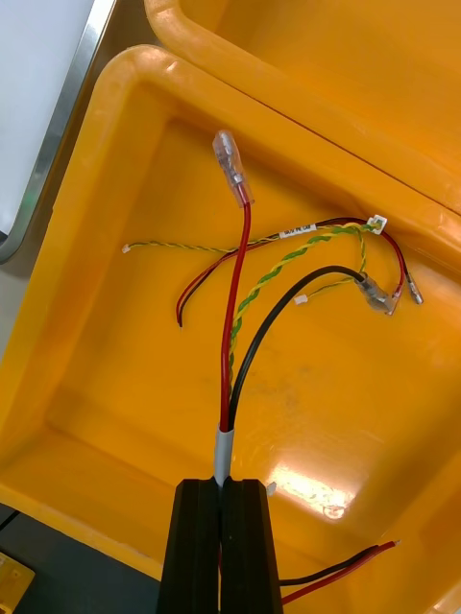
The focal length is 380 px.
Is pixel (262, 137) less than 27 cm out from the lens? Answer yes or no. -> Yes
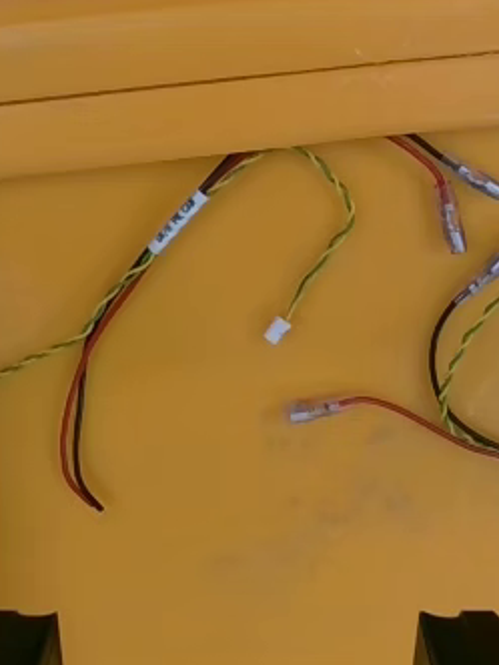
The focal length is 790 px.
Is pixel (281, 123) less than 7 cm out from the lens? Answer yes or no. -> No
